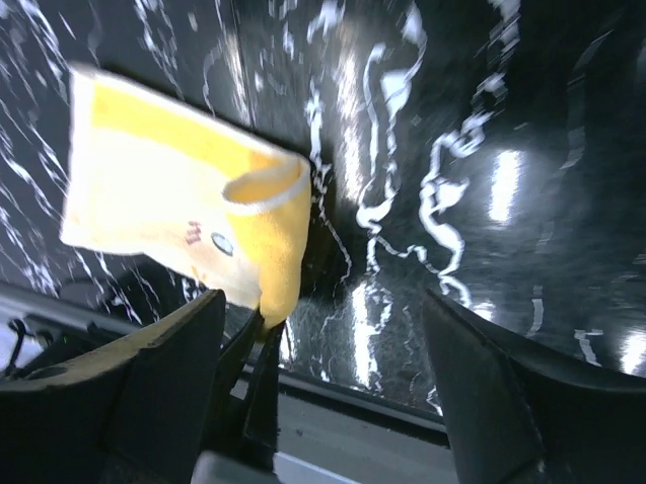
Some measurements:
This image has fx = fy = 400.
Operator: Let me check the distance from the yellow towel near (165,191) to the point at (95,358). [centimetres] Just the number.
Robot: 21.8
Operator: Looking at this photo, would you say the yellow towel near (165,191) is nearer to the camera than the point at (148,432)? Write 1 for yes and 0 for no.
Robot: 0
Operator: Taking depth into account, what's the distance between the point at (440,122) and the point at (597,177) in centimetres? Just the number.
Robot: 7.8
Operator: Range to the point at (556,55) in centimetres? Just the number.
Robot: 16.5
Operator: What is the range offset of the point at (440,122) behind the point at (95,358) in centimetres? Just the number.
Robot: 11.4
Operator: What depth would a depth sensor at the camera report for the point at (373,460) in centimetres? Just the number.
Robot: 39.4
